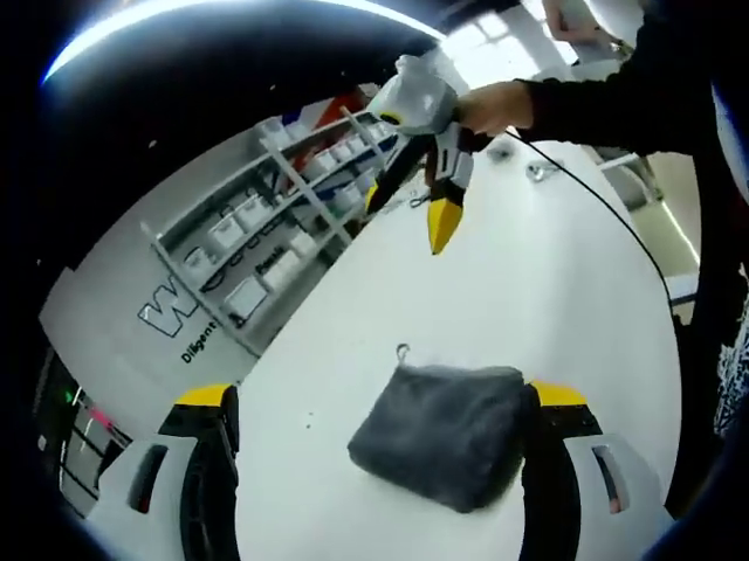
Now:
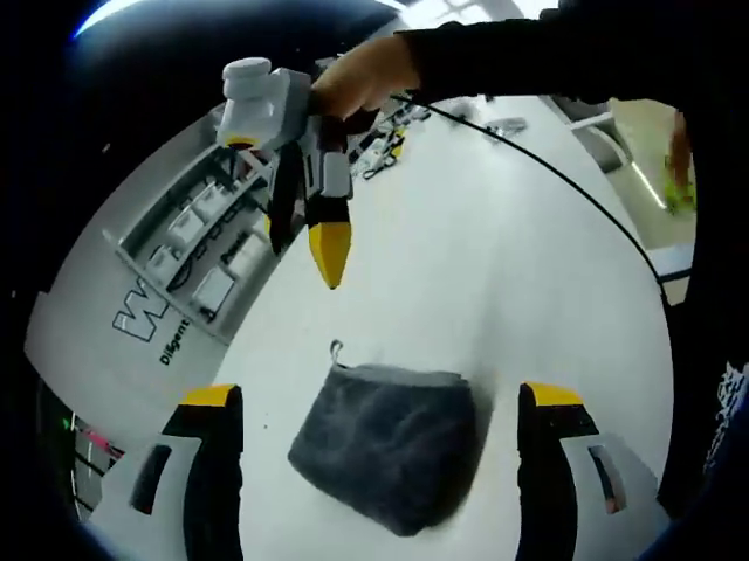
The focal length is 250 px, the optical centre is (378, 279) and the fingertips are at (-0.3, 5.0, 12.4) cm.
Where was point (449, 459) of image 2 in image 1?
[505, 441]
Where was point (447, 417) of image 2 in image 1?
[505, 404]
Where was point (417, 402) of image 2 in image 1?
[479, 394]
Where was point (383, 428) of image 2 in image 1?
[448, 416]
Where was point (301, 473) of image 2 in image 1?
[358, 462]
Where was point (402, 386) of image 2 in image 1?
[465, 380]
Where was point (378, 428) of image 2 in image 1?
[443, 417]
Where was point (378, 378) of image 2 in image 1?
[443, 374]
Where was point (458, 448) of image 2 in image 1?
[512, 433]
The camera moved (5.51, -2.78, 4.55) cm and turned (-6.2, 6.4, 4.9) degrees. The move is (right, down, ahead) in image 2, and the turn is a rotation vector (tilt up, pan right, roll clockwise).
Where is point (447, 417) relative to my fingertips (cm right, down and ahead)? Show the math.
Match in image 1: (505, 404)
Lens distortion: noticeable, but triangulation still works here
With the camera's turn undone = (505, 404) rotated by (6.2, -6.4, -4.9) degrees = (475, 358)
Parallax in y = 358 - 417 = -59 px
Pixels from centre = 358 - 279 = 79 px
Depth = (focal length * move down - pixels from centre * move ahead) / parallax = (250 * (-2.78) - 79 * 4.55) / (-59) = (-695 - 359.45) / (-59) = -1054.45 / (-59) = 17.9 cm
Right of the camera ≈ 5.7 cm
Down from the camera ≈ 11.5 cm
From the fingertips = (right, down, depth) - fingertips = (5.7, 11.5, 17.9) - (-0.3, 5.0, 12.4) = (6.0, 6.5, 5.5) cm
Would closing now pinch that exact spot? no
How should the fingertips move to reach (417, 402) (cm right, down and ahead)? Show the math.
Match in image 1: (479, 394)
Lens distortion: noticeable, but triangulation still works here
With the camera's turn undone = (479, 394) rotated by (6.2, -6.4, -4.9) degrees = (452, 352)
Parallax in y = 352 - 402 = -50 px
Pixels from centre = 352 - 279 = 73 px
Depth = (focal length * move down - pixels from centre * move ahead) / parallax = (250 * (-2.78) - 73 * 4.55) / (-50) = (-695 - 332.15) / (-50) = -1027.15 / (-50) = 20.5 cm
Right of the camera ≈ 3.5 cm
Down from the camera ≈ 11.1 cm
From the fingertips = (right, down, depth) - fingertips = (3.5, 11.1, 20.5) - (-0.3, 5.0, 12.4) = (3.8, 6.1, 8.1) cm
Would closing now pinch that exact spot? no
